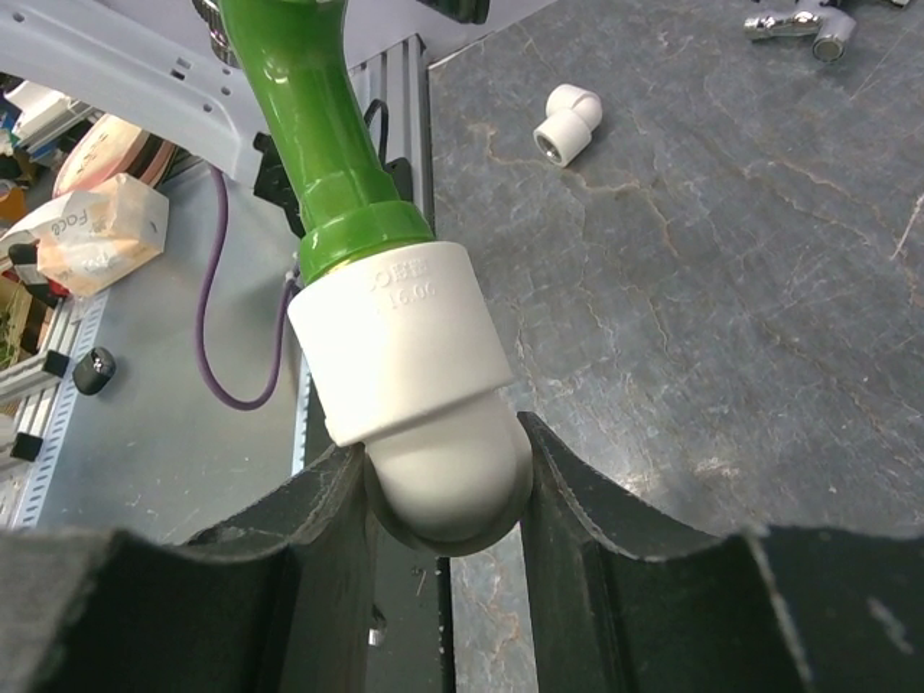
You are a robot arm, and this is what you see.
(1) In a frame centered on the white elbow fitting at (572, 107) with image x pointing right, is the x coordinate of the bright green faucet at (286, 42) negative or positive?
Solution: negative
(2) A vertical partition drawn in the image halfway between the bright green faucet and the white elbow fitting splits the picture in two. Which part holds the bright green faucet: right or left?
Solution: left
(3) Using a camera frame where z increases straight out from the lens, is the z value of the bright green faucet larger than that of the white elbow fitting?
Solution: no
